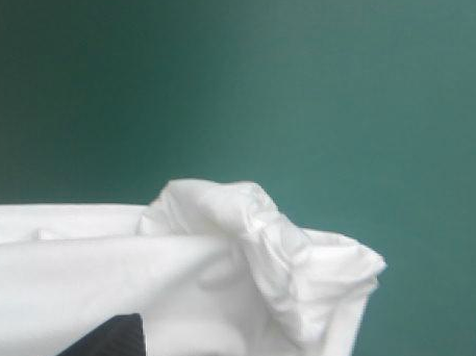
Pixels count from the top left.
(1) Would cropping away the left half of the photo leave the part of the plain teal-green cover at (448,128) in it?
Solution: yes
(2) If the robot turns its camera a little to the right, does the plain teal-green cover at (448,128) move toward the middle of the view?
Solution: yes
